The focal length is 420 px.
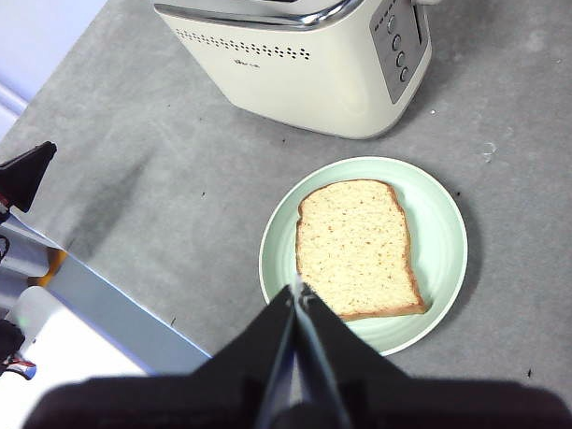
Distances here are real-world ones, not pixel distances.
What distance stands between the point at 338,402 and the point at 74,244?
60.2 cm

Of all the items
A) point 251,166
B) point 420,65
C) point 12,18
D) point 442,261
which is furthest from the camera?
point 12,18

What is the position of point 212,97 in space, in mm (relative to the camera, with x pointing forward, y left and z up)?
(612, 106, 169)

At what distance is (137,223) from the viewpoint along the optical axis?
564 millimetres

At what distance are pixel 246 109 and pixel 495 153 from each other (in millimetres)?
297

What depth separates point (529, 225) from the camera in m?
0.370

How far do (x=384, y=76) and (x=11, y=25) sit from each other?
134.0cm

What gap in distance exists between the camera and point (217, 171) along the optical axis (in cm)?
54.7

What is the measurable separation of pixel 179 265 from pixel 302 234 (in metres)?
0.167

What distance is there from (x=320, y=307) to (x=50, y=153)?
53.2 centimetres

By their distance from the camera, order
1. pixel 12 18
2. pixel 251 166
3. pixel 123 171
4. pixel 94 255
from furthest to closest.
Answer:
pixel 12 18 → pixel 123 171 → pixel 94 255 → pixel 251 166

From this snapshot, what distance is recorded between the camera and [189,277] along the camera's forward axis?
495 mm

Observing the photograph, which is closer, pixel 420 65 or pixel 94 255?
pixel 420 65

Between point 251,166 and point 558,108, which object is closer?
point 558,108

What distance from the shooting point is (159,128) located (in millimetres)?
630

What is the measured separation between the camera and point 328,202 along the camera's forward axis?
17.20 inches

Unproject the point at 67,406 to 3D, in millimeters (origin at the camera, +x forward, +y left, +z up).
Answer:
(53, 27, -24)

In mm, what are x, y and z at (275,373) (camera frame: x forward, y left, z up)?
(86, 2, -32)

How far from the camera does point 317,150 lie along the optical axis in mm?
498

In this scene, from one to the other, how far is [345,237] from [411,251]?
0.210 ft

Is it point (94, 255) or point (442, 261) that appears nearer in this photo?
point (442, 261)

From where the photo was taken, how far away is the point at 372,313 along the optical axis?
37.1cm

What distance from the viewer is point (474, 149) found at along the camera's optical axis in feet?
1.379
